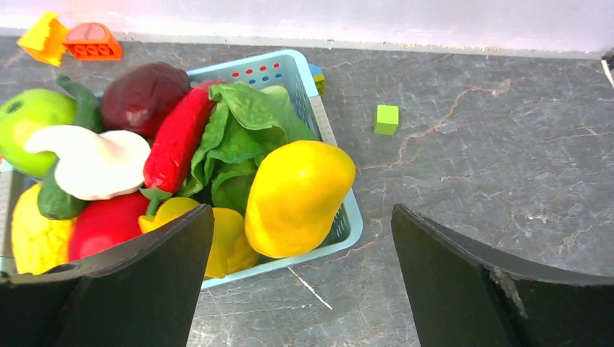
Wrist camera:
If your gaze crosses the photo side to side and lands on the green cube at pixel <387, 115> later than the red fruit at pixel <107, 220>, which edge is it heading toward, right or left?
right
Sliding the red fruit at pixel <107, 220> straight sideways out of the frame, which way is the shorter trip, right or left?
left
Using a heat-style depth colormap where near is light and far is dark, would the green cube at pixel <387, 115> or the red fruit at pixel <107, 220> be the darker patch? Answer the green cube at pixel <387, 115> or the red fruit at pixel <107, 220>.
the green cube
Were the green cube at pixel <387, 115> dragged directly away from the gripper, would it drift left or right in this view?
right
